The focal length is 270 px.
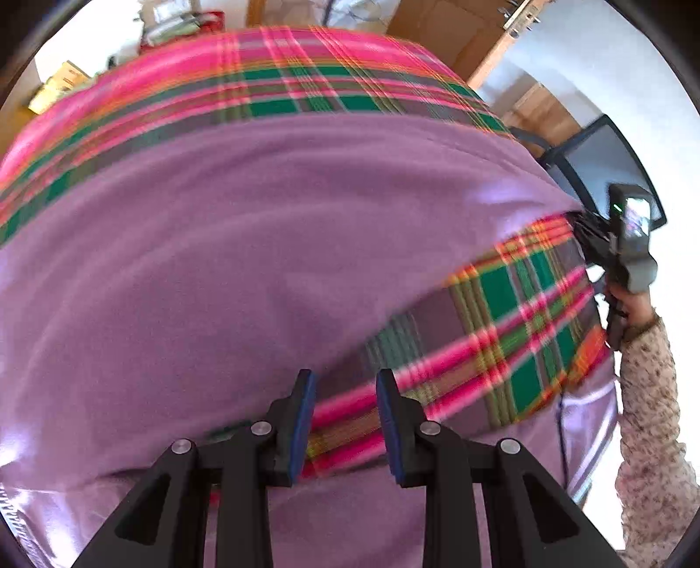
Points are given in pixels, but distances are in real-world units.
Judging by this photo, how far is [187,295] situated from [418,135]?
8.88 inches

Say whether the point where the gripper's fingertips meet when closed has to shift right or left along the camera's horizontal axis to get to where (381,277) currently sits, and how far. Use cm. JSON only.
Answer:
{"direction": "right", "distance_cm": 2.0}

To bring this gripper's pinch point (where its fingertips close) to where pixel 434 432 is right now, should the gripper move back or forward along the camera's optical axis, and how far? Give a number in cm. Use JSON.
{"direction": "back", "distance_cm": 5.6}

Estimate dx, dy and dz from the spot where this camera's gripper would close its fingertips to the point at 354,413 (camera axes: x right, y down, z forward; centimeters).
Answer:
(0.4, 2.2, 0.2)

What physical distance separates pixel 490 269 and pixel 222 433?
20.5cm

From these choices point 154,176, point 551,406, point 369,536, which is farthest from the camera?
point 551,406

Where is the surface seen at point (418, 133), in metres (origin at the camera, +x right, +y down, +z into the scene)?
(0.067, -0.161, 0.204)

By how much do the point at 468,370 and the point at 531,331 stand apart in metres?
0.077

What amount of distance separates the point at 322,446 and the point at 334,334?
0.060 meters

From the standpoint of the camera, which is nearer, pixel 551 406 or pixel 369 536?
pixel 369 536

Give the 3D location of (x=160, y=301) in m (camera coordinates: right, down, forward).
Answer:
(-0.096, -0.003, 0.115)

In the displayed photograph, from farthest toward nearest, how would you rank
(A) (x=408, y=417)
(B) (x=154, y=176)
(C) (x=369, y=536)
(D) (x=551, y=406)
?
(D) (x=551, y=406)
(B) (x=154, y=176)
(C) (x=369, y=536)
(A) (x=408, y=417)

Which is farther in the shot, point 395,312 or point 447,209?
point 447,209

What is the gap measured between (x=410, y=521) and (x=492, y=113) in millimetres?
473

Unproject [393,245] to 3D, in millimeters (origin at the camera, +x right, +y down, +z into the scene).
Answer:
(29, -38, 162)

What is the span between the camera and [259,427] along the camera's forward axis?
0.250ft

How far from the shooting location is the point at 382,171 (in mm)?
176

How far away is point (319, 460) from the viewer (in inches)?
4.81

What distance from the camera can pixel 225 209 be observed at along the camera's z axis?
0.139 m

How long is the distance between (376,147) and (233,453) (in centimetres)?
21.3

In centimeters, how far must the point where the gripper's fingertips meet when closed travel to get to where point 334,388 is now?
1.0

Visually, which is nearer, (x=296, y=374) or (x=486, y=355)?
(x=296, y=374)

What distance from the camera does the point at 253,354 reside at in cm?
12.5

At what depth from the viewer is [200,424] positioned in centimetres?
10.9

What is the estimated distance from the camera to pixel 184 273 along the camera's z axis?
12.1 centimetres

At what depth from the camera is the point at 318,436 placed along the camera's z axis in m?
0.126

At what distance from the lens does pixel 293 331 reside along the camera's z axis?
133 millimetres
